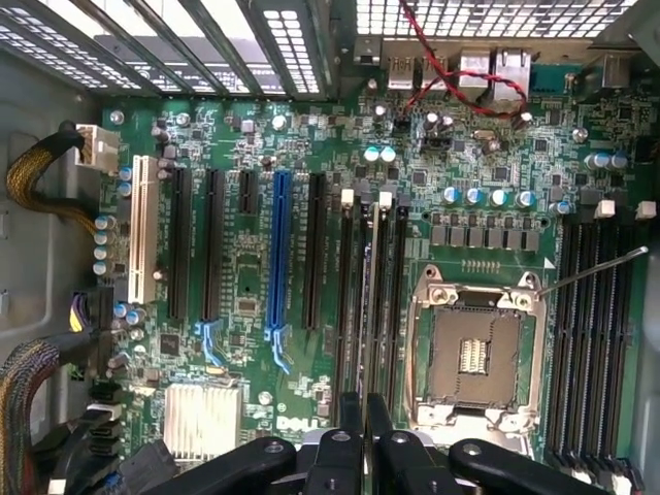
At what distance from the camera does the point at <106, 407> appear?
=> 0.248 m or so.
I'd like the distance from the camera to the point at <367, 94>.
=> Looks like 0.235 m.
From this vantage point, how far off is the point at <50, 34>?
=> Somewhere near 0.170 m.
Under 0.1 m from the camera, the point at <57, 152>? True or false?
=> False
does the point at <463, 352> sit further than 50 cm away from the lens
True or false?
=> False
